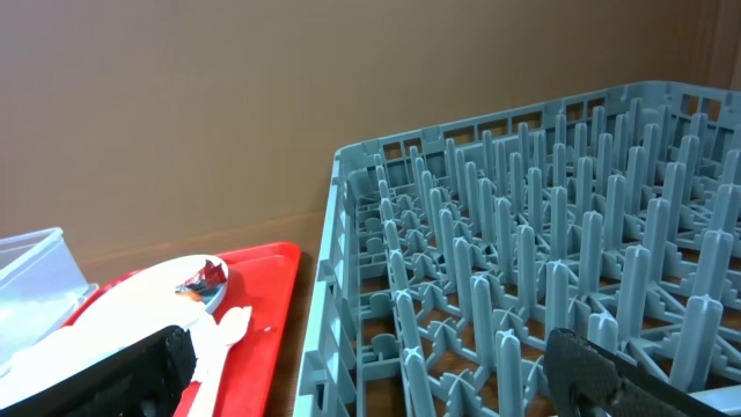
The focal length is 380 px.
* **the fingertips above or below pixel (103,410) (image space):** above
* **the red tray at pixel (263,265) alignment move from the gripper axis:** left by 14 cm, then down by 21 cm
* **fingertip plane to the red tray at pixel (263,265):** 36 cm
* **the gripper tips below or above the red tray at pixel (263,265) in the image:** below
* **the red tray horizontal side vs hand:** left
